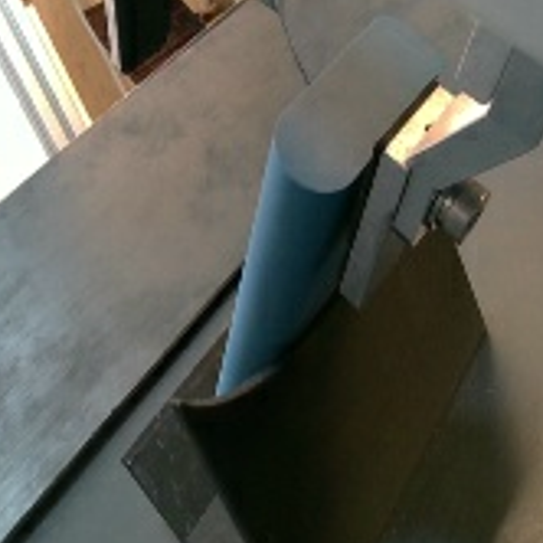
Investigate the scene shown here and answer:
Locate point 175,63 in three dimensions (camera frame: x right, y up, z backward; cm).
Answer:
(-10.4, 16.8, -54.0)

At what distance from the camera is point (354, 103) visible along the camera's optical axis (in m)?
0.112

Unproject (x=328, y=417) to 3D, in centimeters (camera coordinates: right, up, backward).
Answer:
(1.7, -3.4, -16.5)

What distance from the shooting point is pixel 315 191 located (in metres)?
0.107

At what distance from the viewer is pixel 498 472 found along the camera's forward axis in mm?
171

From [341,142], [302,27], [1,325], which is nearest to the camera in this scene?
[341,142]

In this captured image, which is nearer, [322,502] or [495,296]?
[322,502]

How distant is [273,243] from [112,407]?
10.32 inches

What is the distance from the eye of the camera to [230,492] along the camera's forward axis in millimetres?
143

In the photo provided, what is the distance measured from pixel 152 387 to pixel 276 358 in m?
0.236

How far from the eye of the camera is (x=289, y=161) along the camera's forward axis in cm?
11.0

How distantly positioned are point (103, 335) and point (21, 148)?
25.0 cm

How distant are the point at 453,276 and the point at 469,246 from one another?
6.8 cm

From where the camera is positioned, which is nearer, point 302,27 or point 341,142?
point 341,142

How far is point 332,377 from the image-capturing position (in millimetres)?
166

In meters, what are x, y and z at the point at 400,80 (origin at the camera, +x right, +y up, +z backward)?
(0.028, 0.032, -0.115)

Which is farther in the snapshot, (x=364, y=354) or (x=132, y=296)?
(x=132, y=296)

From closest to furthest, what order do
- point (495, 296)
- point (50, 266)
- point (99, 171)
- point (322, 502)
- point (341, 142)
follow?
point (341, 142), point (322, 502), point (495, 296), point (50, 266), point (99, 171)

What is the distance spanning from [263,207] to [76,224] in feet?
1.131

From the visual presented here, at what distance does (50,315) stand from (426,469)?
0.977ft

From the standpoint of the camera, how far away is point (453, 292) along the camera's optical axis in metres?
0.207

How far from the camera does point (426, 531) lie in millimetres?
170

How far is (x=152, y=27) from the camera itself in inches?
5.73
